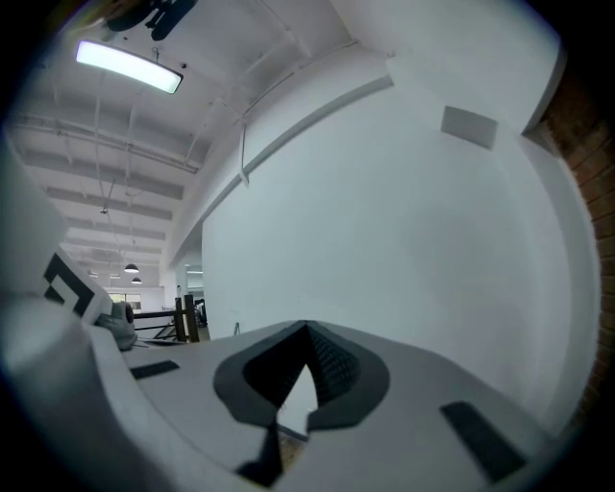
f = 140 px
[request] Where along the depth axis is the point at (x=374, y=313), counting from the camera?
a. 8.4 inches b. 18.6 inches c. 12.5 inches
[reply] b
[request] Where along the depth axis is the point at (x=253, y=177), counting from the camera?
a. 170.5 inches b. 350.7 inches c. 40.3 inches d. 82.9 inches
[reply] c
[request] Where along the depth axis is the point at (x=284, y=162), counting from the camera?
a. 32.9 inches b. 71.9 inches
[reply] a
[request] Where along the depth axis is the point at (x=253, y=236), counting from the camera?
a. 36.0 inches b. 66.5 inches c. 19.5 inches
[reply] a
